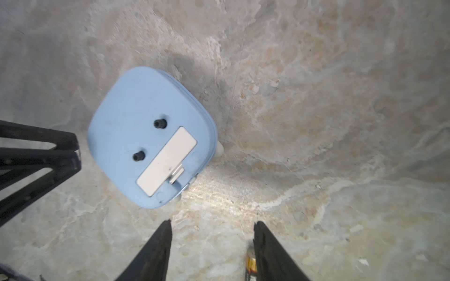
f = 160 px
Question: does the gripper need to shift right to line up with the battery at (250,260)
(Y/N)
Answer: Y

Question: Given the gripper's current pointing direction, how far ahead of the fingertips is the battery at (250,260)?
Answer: 2.2 centimeters

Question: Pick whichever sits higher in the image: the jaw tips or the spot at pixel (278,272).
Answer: the jaw tips

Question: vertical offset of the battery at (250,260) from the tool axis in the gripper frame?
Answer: down: 7.2 centimeters

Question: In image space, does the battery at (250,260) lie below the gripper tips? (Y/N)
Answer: Y

